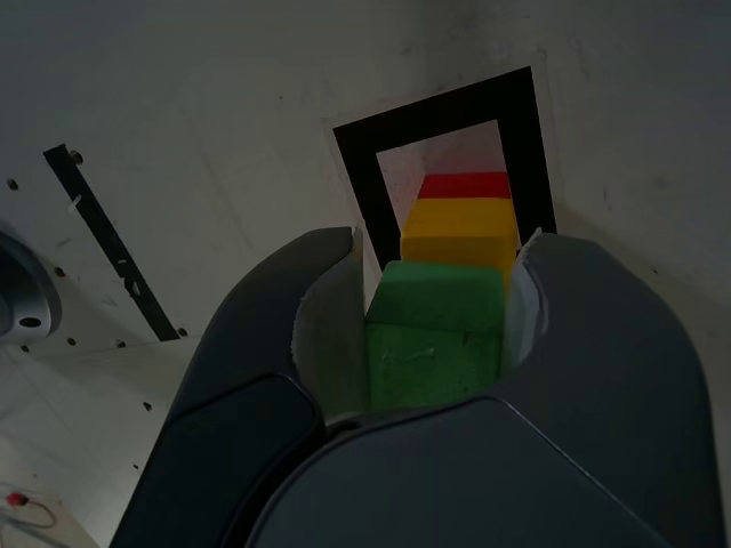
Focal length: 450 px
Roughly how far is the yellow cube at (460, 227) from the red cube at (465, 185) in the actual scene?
Approx. 63 mm
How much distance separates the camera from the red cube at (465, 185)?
Approx. 208 mm
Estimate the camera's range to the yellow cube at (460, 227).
Approx. 152 mm
